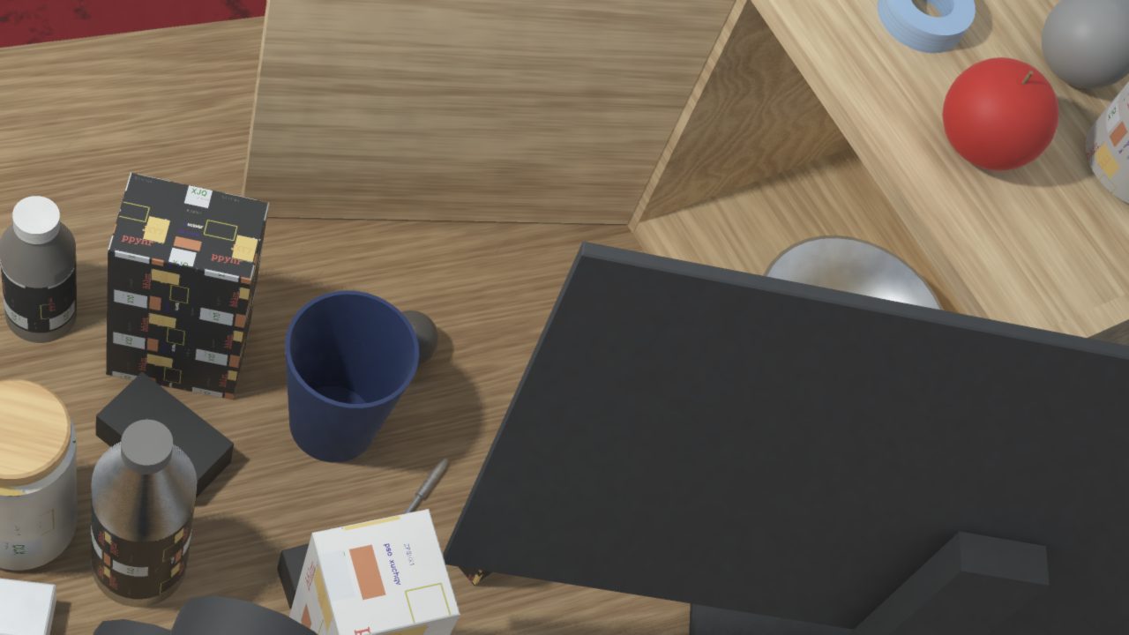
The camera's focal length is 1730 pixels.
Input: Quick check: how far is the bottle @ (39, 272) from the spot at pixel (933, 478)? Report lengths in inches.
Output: about 24.0 in
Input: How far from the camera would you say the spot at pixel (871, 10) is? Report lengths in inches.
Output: about 45.9 in
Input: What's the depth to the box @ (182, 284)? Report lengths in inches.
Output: about 44.5 in
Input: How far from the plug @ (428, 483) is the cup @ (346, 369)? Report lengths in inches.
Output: about 4.1 in
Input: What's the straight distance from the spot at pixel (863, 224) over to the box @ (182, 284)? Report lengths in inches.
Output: about 23.7 in
